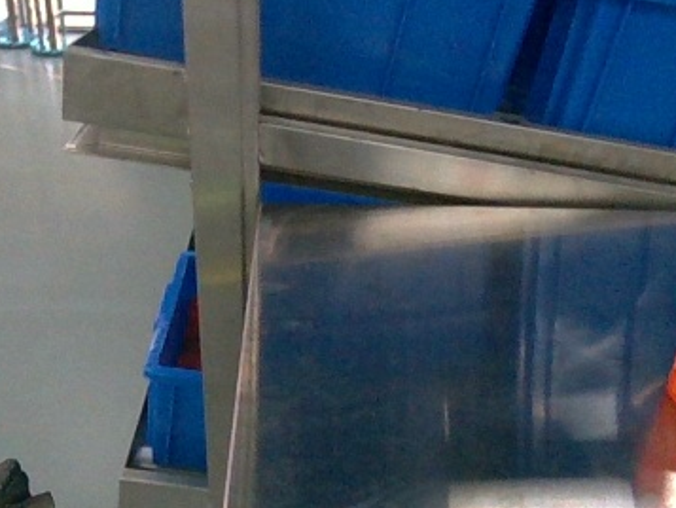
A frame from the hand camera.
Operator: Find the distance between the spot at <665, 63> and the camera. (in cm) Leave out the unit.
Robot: 80.8
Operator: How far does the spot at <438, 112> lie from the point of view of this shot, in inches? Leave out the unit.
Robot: 31.1
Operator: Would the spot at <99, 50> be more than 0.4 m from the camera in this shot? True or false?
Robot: true
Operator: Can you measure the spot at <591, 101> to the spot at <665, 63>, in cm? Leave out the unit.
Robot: 7.7
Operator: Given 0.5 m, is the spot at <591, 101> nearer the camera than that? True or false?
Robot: false
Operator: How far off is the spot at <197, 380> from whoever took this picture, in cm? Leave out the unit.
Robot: 95.2
